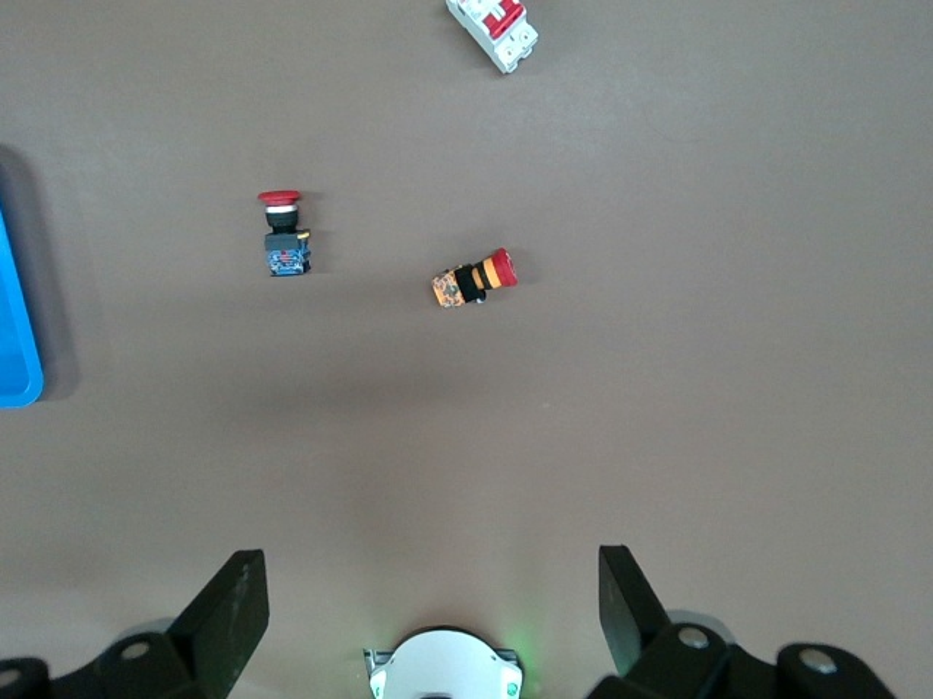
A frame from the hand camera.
Estimate the camera's range to the red-capped pushbutton at (283,197). Report lengths in centimetres. Digits only.

51.7

Estimate how far the red-capped pushbutton at (283,197) sits to the left or right of the gripper tips. Report lengths in centimetres. Digits only. Use signs: + is left.

15.7

What's the gripper-frame vertical offset between the gripper's line and the red-capped pushbutton at (283,197), in centimetres? Digits only. Count down as positive.

-16.0

